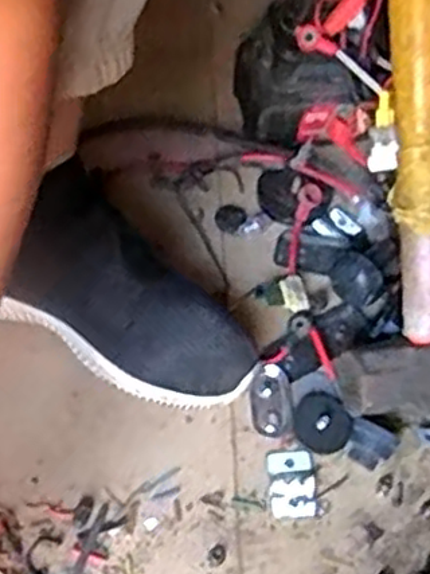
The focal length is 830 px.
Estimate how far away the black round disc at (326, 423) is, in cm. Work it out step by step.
Endpoints: (322, 391), (322, 455)
Actual span ≈ 4.3 cm
Apparent span = 455 - 391 = 64 px
Distance = focal length · actual span / apparent span = 830 · 4.3 / 64 = 55.8 cm
